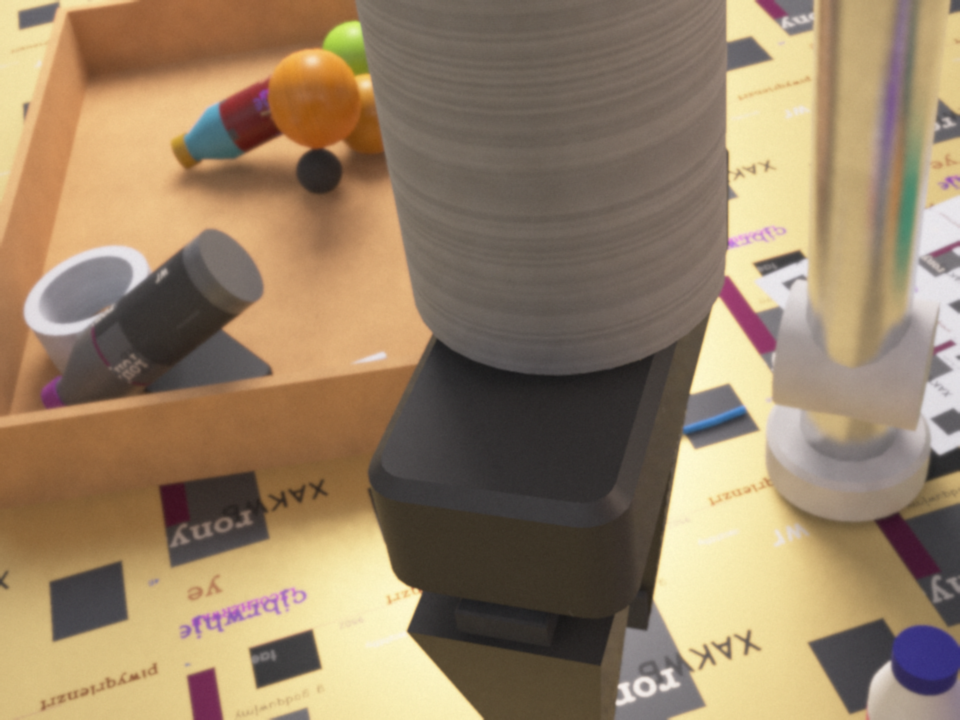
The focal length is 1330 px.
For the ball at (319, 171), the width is 3.9 cm.
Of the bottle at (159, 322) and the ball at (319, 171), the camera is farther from the ball.
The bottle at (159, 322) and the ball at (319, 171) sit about 28.8 cm from each other.
